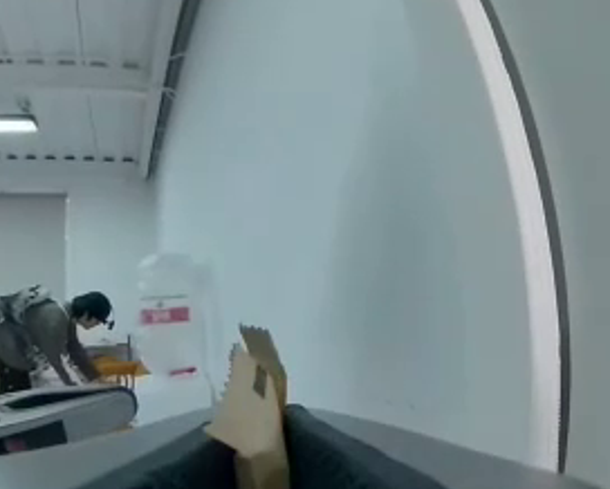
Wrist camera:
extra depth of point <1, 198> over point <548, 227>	9.3 ft
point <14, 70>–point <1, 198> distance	7.3 ft
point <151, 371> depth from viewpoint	4.2 ft
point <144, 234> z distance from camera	12.5 ft
